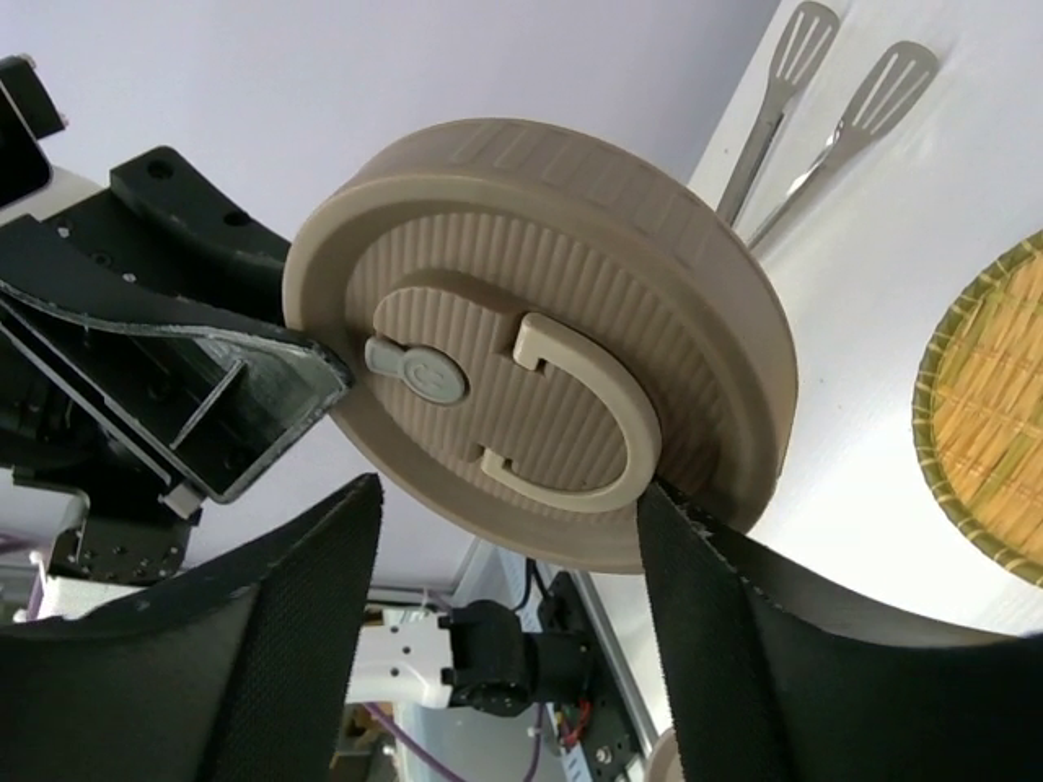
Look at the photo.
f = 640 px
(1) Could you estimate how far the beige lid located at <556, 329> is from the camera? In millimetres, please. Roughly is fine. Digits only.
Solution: 120
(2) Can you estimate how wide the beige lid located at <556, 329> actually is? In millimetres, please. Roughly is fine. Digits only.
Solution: 101
